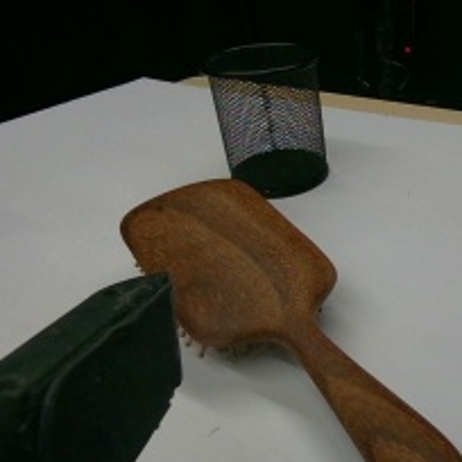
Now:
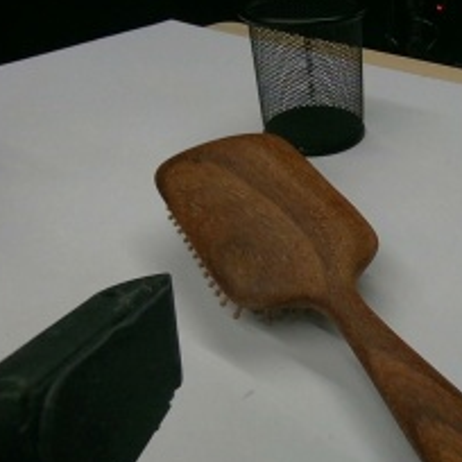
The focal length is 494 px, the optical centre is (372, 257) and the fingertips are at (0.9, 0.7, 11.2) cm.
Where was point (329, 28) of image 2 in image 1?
[283, 76]
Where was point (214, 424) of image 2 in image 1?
out of view
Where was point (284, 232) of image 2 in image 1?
[243, 270]
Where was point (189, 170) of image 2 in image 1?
[152, 218]
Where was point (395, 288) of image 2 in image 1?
[357, 317]
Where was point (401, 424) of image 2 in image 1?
[359, 447]
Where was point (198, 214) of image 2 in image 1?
[160, 259]
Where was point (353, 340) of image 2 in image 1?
[312, 369]
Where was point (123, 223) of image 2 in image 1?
[92, 272]
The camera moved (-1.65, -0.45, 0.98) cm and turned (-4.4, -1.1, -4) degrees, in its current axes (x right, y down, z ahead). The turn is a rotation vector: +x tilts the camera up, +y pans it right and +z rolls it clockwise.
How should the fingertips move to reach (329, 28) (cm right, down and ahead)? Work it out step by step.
In image 1: (283, 76)
Lens distortion: small
Without the rotation = (283, 76) rotated by (4.4, 1.1, 4) degrees = (305, 27)
Disparity in x = 305 - 329 = -24 px
Pixels from centre = 305 - 372 = -67 px
Depth = (focal length · move right - pixels from centre · move ahead) / disparity = (494 · (-1.65) - (-67) · 0.98) / (-24) = (-815.1 - (-65.66)) / (-24) = -749.44 / (-24) = 31.2 cm
Right of the camera = (x - centre x) · depth / focal length = (329 - 372) · 31.2 / 494 = -2.7 cm
Down from the camera = (y - centre y) · depth / focal length = (28 - 257) · 31.2 / 494 = -14.5 cm
From the fingertips = (right, down, depth) - fingertips = (-2.7, -14.5, 31.2) - (0.9, 0.7, 11.2) = (-3.6, -15.2, 20.0) cm
Would the fingertips close on that exact spot? no
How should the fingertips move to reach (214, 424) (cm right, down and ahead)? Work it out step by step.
In image 1: out of view, so can't triangulate
Depth ≈ 20.0 cm
Right of the camera = (x - centre x) · depth / focal length = (214 - 372) · 20.0 / 494 = -6.4 cm
Down from the camera = (y - centre y) · depth / focal length = (424 - 257) · 20.0 / 494 = 6.8 cm
From the fingertips = (right, down, depth) - fingertips = (-6.4, 6.8, 20.0) - (0.9, 0.7, 11.2) = (-7.3, 6.1, 8.8) cm
Would the fingertips close on that exact spot? no
